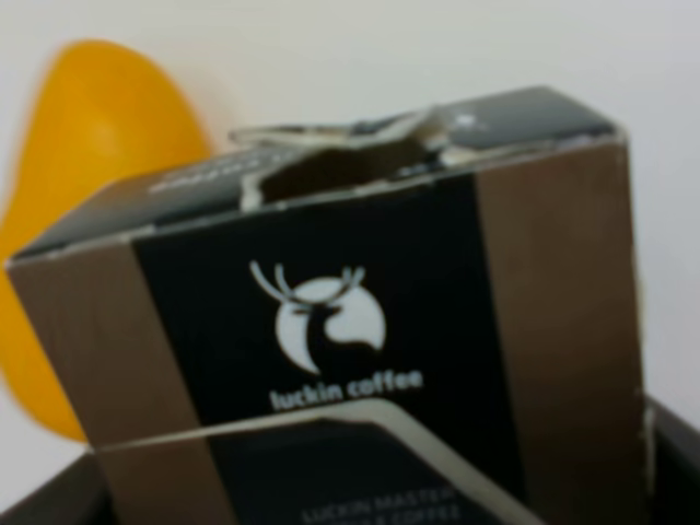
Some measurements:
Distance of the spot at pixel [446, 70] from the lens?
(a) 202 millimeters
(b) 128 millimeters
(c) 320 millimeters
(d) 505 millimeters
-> (a) 202 millimeters
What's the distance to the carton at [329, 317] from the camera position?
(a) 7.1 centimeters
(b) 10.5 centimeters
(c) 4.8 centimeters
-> (a) 7.1 centimeters
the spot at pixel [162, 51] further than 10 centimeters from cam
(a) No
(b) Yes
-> (b) Yes
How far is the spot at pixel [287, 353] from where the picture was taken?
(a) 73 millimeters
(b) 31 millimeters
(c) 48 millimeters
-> (a) 73 millimeters
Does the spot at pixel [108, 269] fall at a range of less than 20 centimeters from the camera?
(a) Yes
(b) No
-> (a) Yes
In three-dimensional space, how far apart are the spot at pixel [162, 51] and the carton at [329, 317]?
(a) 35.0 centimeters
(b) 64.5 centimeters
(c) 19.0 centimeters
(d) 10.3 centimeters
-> (c) 19.0 centimeters
